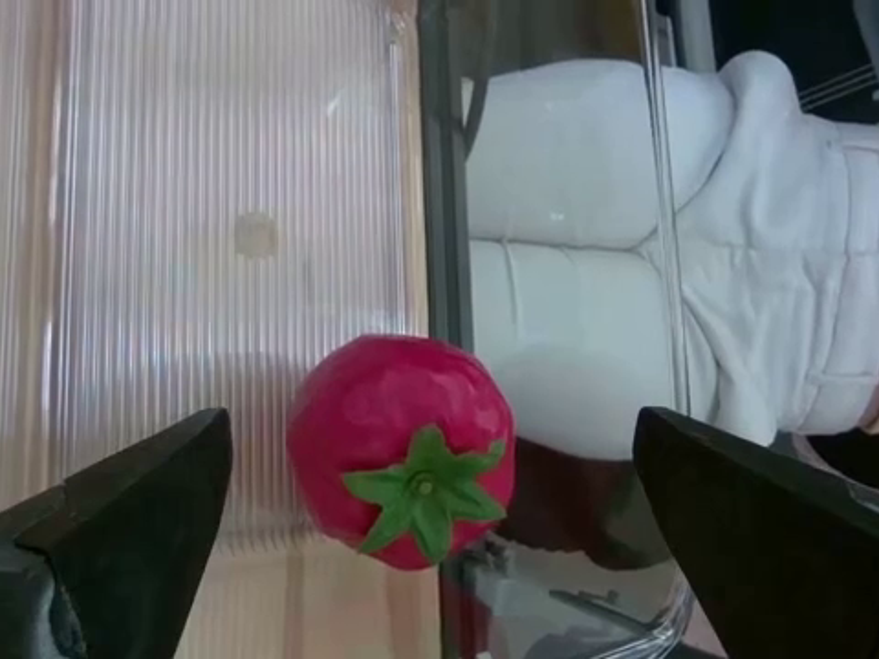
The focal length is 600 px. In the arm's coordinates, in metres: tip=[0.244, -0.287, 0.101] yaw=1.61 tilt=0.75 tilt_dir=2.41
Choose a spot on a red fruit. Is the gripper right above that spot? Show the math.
Red fruit: pixel (400, 427)
Going straight down, the gripper lands at: (332, 437)
Offset right in the image ≈ 0.013 m
Offset up in the image ≈ 0.001 m
Image right, in the arm's axes = (cos(yaw), sin(yaw)) = (cos(1.61), sin(1.61)) = (-0.039, 0.999)
Image up, in the arm's axes = (-sin(yaw), cos(yaw)) = (-0.999, -0.039)
Move = offset right × image right + offset up × image up = 0.013 × (-0.039, 0.999) + 0.001 × (-0.999, -0.039) = (-0.002, 0.013) m
Goal = tip + move = (0.244, -0.287) + (-0.002, 0.013) = (0.242, -0.274) m
Distance to move = √((-0.002)² + 0.013²) = 0.013 m
Lined up (within 0.02 m)? 0.013 < 0.02, so yes
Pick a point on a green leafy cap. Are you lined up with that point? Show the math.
Green leafy cap: pixel (429, 493)
Going straight down, the gripper lands at: (332, 437)
Offset right in the image ≈ 0.022 m
Offset up in the image ≈ -0.014 m
Image right, in the arm's axes = (cos(yaw), sin(yaw)) = (cos(1.61), sin(1.61)) = (-0.039, 0.999)
Image up, in the arm's axes = (-sin(yaw), cos(yaw)) = (-0.999, -0.039)
Move = offset right × image right + offset up × image up = 0.022 × (-0.039, 0.999) + (-0.014) × (-0.999, -0.039) = (0.013, 0.023) m
Goal = tip + move = (0.244, -0.287) + (0.013, 0.023) = (0.257, -0.264) m
Distance to move = √(0.013² + 0.023²) = 0.026 m
Lined up (within 0.02 m)? 0.026 ≥ 0.02, so no
